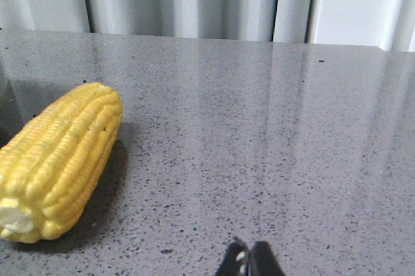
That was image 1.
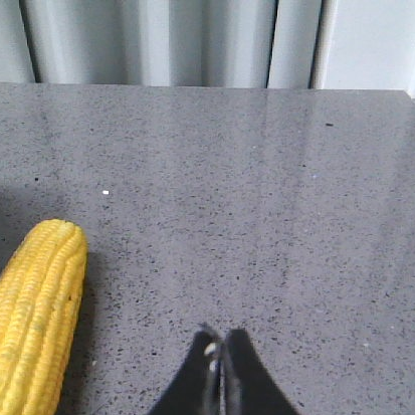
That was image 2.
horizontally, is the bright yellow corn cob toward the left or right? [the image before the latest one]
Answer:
left
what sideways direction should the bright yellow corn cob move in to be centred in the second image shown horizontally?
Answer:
right
